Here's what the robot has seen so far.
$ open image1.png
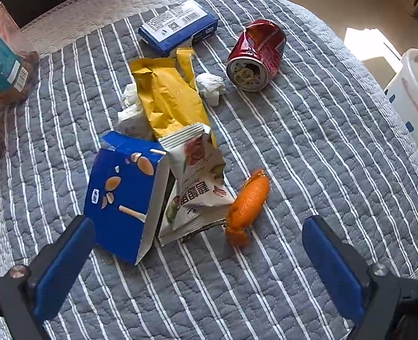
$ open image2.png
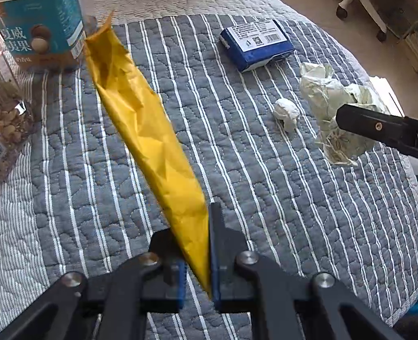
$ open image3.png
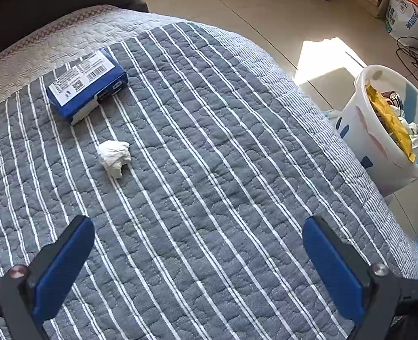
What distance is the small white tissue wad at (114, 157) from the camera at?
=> 0.227 metres
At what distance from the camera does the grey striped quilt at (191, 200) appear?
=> 0.236 metres
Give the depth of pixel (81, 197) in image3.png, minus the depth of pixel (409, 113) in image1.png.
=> -0.047 metres
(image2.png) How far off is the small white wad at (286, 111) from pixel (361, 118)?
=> 0.128 metres
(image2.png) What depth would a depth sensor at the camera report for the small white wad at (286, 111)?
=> 0.263 metres
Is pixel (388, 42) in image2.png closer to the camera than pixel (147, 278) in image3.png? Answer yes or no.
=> No
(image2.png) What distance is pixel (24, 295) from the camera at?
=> 0.158 metres
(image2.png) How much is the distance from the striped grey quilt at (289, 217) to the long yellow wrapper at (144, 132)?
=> 0.205 metres
